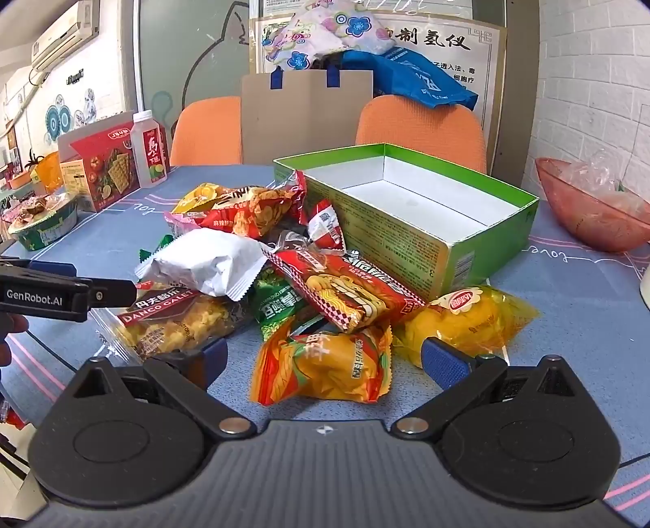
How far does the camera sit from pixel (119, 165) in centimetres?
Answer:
~45.6 centimetres
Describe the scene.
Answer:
A pile of colourful snack packets sits on a blue-covered table beside a green-edged box. Around them are a red carton, a white bottle and a reddish bowl, with orange chairs and bags behind. A dark gripper fills the bottom of the view, and another device reaches in from the left.
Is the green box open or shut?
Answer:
Open
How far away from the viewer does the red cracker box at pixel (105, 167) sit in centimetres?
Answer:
~42.6 centimetres
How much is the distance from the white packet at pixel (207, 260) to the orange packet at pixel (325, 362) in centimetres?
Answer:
~10.2 centimetres
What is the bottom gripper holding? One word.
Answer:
Nothing
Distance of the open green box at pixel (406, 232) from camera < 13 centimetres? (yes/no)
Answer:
No
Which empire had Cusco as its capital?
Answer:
The Inca Empire had its capital at Cusco.
